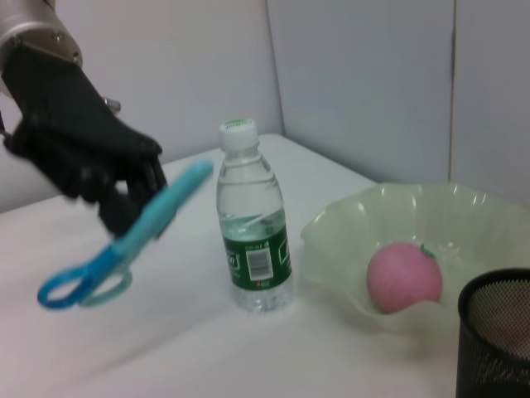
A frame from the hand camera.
The camera depth at the bottle is 43.2 centimetres.
In reality, the cap is 2.9 centimetres wide.
To grasp the bottle, the gripper must open about 5.7 centimetres.
In camera coordinates, the pale green fruit plate has a depth of 50.3 centimetres.
